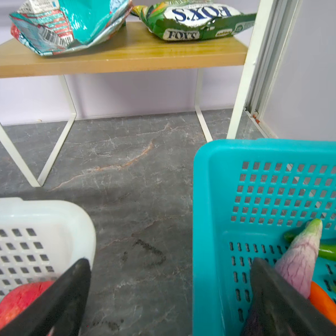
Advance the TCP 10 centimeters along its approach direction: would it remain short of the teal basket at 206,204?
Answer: nope
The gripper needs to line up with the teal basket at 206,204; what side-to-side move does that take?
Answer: 2.8 centimeters to the right
